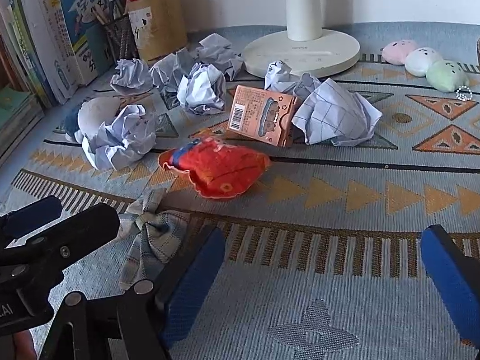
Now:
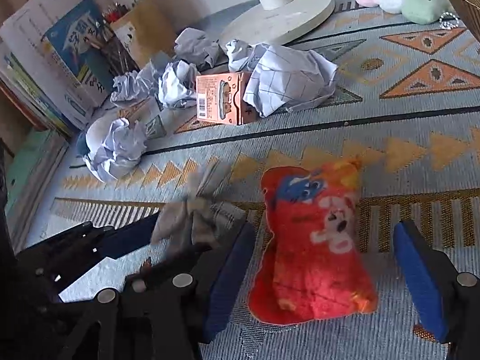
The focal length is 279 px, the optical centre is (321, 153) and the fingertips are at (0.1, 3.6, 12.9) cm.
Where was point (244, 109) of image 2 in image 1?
[288, 133]
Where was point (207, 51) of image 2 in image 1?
[231, 62]
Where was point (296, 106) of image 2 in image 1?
[341, 141]
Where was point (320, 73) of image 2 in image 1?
[365, 117]
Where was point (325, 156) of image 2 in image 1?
[370, 192]
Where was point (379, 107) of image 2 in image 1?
[413, 157]
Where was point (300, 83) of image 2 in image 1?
[351, 122]
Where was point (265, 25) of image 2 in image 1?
[294, 55]
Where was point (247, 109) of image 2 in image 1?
[290, 132]
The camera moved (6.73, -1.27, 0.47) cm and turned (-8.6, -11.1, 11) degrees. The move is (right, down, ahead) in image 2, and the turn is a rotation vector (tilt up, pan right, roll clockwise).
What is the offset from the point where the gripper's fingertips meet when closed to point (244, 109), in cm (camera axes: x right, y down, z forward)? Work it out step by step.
Same point in image 1: (288, 133)
Lens distortion: small
With the camera's turn undone = (288, 133) rotated by (8.6, 11.1, -11) degrees = (335, 92)
Parallax in x = 335 − 244 = 91 px
Pixels from centre = 335 − 321 = 14 px
Depth = (focal length × move right − pixels from centre × move ahead) / parallax = (279 × 6.73 − 14 × 0.47) / 91 = (1877.67 − 6.58) / 91 = 1871.09 / 91 = 20.6 cm
Right of the camera ≈ -5.8 cm
Down from the camera ≈ -3.3 cm
Offset = (right, down, depth) − fingertips = (-5.8, -3.3, 20.6) − (0.1, 3.6, 12.9) = (-5.9, -6.9, 7.7) cm
Between the fingers? no
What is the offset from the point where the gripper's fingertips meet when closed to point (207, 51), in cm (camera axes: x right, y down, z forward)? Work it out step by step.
Same point in image 1: (231, 62)
Lens distortion: too large to triangulate
Depth ≈ 29.4 cm
Right of the camera ≈ -13.4 cm
Down from the camera ≈ -12.1 cm
Offset = (right, down, depth) − fingertips = (-13.4, -12.1, 29.4) − (0.1, 3.6, 12.9) = (-13.5, -15.7, 16.5) cm
Between the fingers? no
